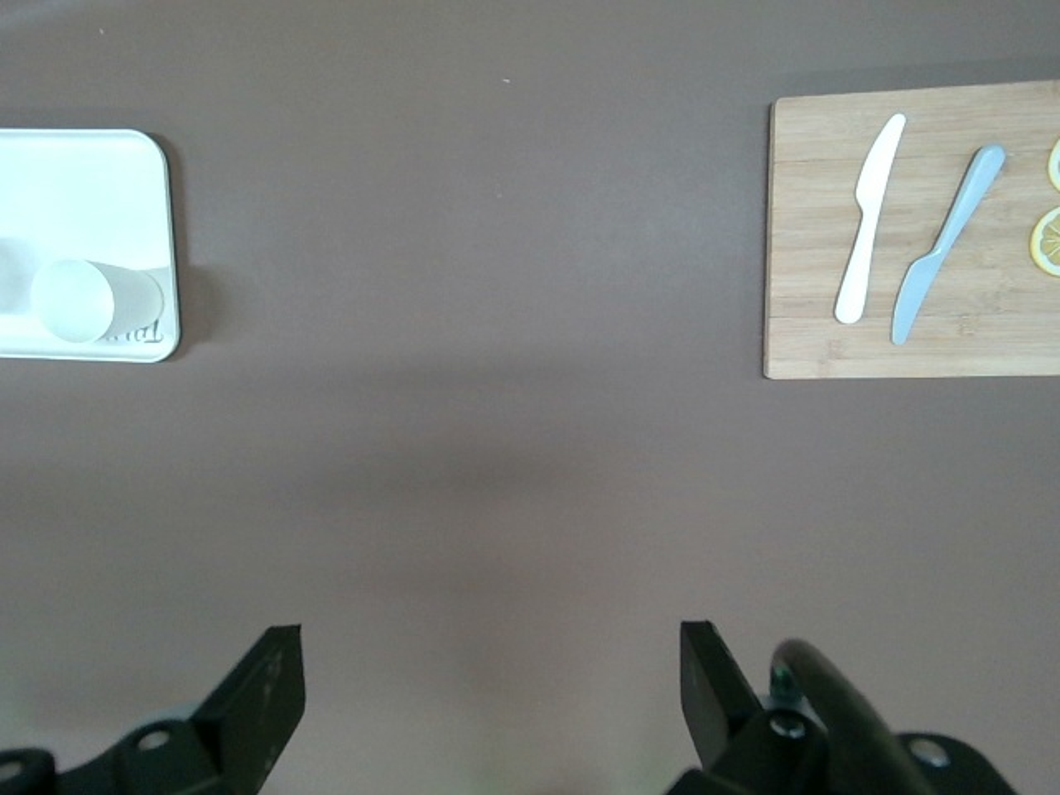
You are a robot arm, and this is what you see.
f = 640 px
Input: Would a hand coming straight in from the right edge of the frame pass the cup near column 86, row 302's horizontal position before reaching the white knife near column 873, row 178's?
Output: No
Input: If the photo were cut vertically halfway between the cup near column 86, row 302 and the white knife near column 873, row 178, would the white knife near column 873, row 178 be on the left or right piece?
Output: Right
